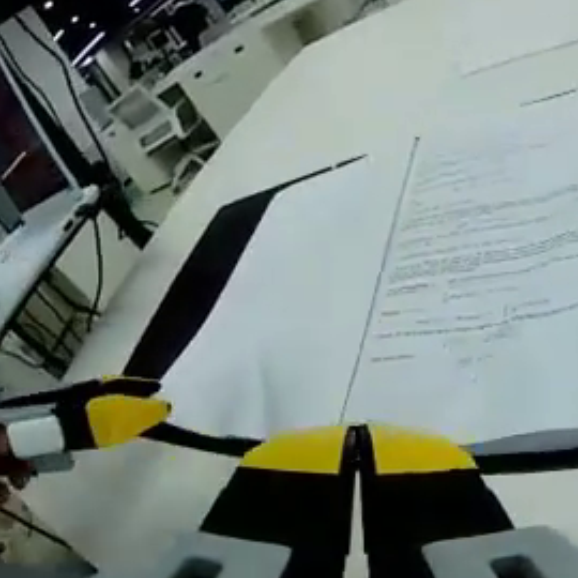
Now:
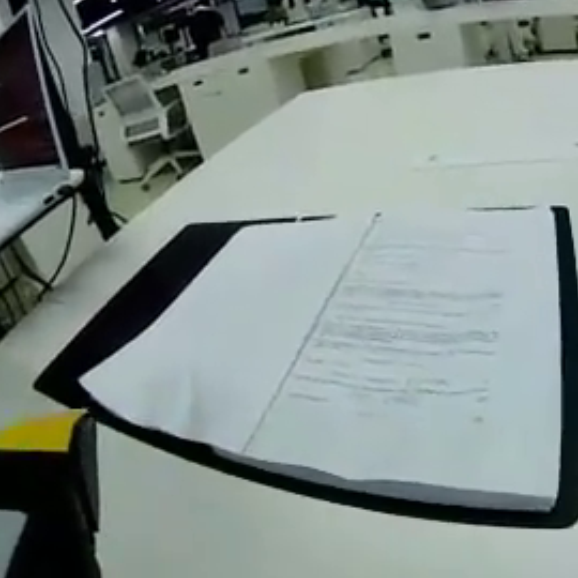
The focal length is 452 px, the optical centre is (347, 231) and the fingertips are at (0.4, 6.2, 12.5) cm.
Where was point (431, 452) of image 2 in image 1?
[554, 387]
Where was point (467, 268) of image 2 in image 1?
[533, 167]
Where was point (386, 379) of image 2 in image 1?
[478, 314]
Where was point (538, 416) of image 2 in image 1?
out of view
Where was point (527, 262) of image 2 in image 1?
out of view
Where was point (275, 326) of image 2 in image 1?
[337, 286]
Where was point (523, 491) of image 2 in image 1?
out of view
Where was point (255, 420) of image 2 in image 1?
[341, 399]
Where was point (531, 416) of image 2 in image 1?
out of view
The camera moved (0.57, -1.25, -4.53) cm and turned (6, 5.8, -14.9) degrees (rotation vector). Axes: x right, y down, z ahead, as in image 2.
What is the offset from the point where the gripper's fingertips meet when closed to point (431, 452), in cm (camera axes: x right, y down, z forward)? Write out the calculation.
Match in image 1: (554, 387)
Lens distortion: too large to triangulate
Depth ≈ 22.5 cm
Right of the camera ≈ 4.7 cm
Down from the camera ≈ 12.2 cm
From the fingertips = (right, down, depth) − fingertips = (4.7, 12.2, 22.5) − (0.4, 6.2, 12.5) = (4.3, 6.0, 10.0) cm
If I closed now, would that point be between the fingertips? no
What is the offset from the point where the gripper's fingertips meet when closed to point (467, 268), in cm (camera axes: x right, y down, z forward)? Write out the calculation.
Match in image 1: (533, 167)
Lens distortion: too large to triangulate
Depth ≈ 36.2 cm
Right of the camera ≈ 9.9 cm
Down from the camera ≈ 3.0 cm
From the fingertips = (right, down, depth) − fingertips = (9.9, 3.0, 36.2) − (0.4, 6.2, 12.5) = (9.5, -3.2, 23.7) cm
If I closed now, would that point be between the fingertips? no
